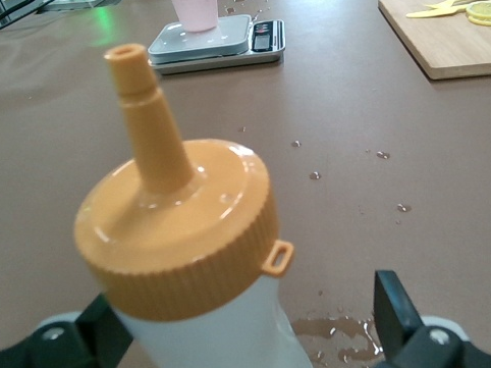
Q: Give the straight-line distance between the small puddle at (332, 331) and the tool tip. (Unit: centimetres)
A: Measured at the fingertips, my distance to the small puddle at (332, 331) is 9.5 centimetres.
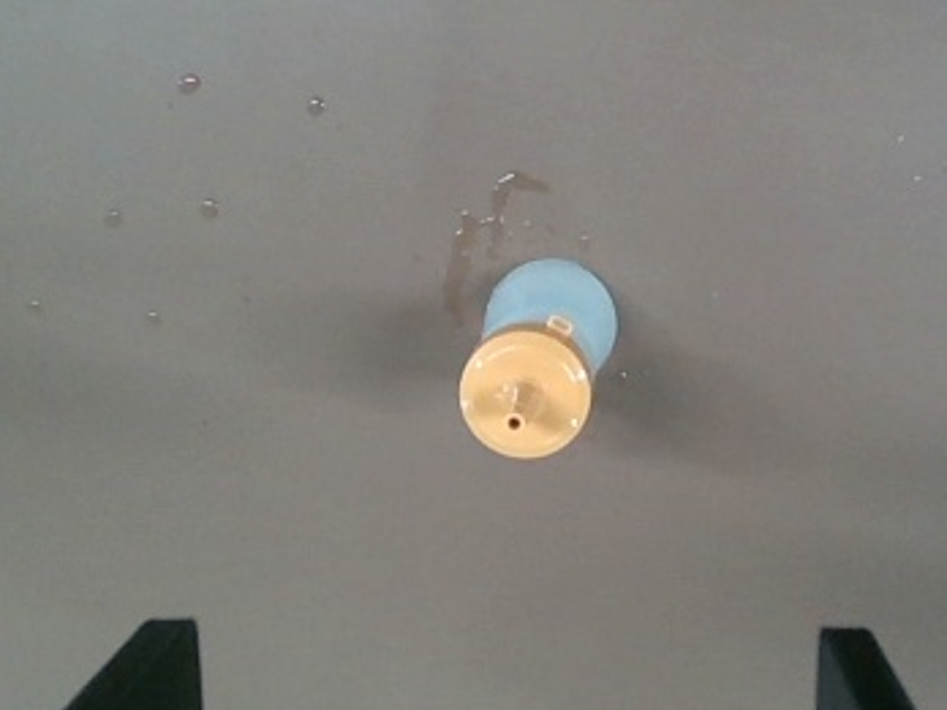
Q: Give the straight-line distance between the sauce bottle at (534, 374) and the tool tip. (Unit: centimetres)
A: Measured at the fingertips, my distance to the sauce bottle at (534, 374) is 25.7 centimetres.
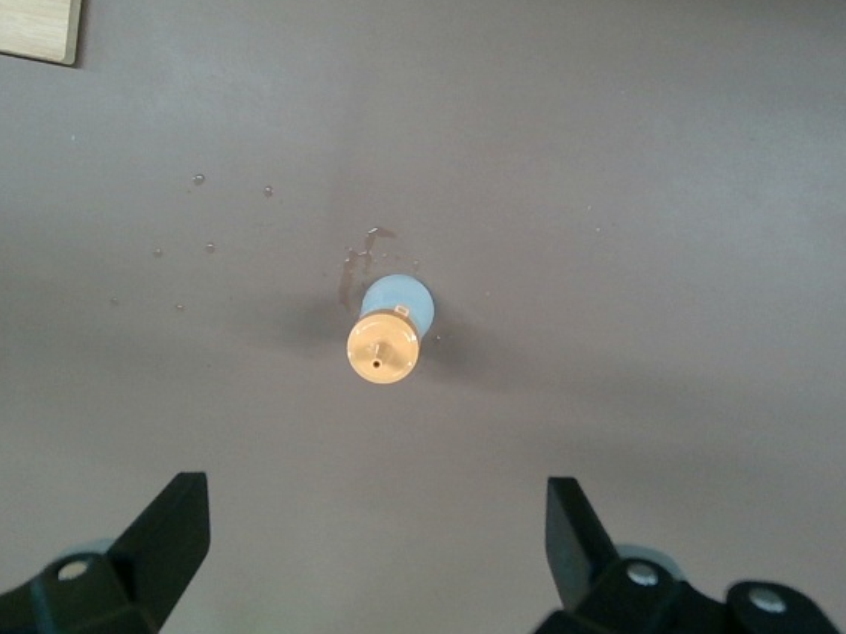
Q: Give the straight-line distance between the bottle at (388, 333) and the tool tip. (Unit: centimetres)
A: Measured at the fingertips, my distance to the bottle at (388, 333) is 25.8 centimetres.
